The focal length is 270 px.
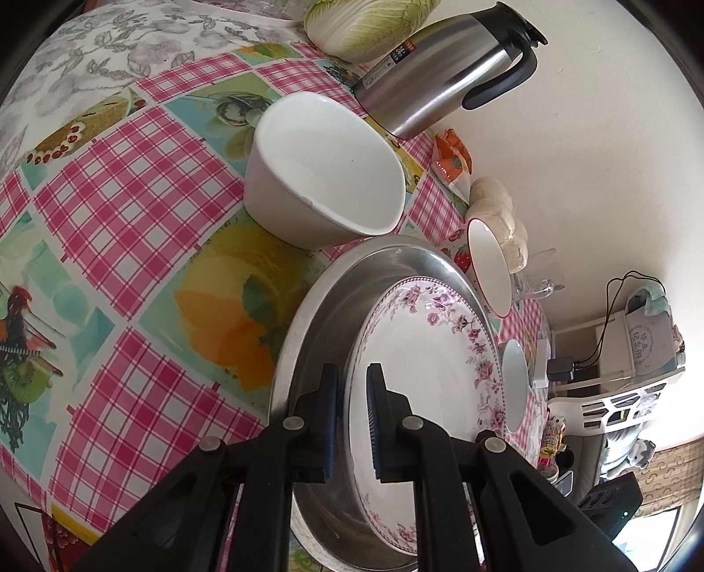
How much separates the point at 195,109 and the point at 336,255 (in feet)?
0.587

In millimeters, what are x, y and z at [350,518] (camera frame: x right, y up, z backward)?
(0, -95, -91)

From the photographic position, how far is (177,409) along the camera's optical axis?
11.5 centimetres

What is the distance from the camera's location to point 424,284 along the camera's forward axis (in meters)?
0.168

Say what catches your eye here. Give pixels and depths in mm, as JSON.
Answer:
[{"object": "plain white bowl", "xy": [325, 176], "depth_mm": 213}]

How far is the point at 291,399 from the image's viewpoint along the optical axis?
0.097 meters

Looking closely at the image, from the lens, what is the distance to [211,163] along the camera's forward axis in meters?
0.157

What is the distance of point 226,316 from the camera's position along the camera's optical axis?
0.148 m

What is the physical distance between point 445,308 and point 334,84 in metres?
0.330

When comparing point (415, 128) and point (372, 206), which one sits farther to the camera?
point (415, 128)

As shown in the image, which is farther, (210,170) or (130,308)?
(210,170)

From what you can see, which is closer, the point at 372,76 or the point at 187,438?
the point at 187,438

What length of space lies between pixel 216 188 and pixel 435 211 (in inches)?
10.77

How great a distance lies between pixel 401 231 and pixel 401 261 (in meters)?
0.120

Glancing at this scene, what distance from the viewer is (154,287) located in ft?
0.400

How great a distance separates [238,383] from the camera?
5.61 inches

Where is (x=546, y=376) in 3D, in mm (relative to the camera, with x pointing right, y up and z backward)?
(441, -167, -478)

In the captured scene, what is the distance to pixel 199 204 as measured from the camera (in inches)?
5.83
